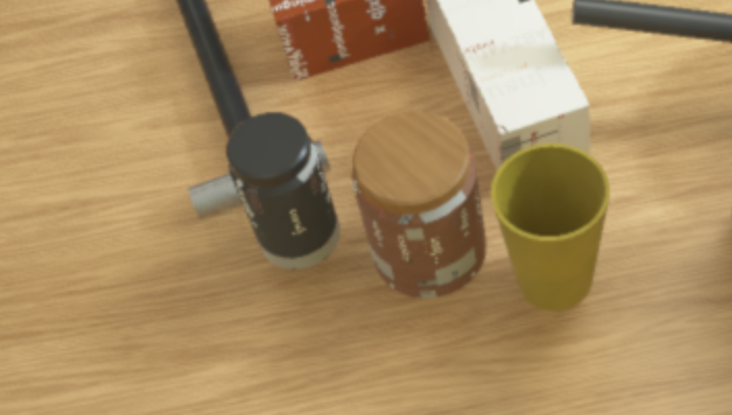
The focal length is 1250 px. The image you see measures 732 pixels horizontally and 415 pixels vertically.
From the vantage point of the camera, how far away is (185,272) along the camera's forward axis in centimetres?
98.6

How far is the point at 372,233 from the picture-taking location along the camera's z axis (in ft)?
2.919

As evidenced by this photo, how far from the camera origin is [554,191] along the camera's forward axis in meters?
0.894

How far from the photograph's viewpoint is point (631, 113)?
100.8 cm

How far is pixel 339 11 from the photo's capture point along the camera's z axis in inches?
40.48

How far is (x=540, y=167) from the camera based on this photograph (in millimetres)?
874

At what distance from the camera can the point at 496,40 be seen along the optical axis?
3.190 ft

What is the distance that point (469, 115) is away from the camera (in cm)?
103.2
